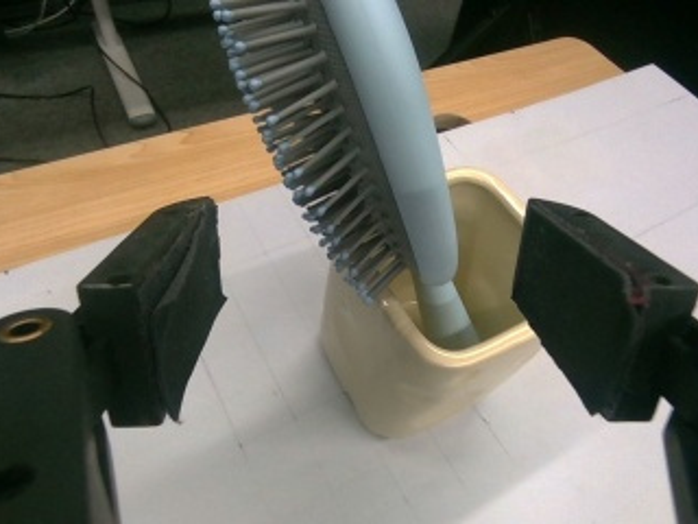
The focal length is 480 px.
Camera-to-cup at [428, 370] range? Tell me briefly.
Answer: Roughly 6.4 inches from the viewpoint.
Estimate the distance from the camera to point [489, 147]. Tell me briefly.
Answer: Maybe 15.3 inches.
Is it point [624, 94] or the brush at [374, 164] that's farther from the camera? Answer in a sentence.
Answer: The more distant is point [624, 94].
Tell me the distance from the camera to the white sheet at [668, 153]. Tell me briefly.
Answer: Looks like 16.3 inches.
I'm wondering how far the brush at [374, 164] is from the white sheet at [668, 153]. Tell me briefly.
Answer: Looks like 15.9 inches.
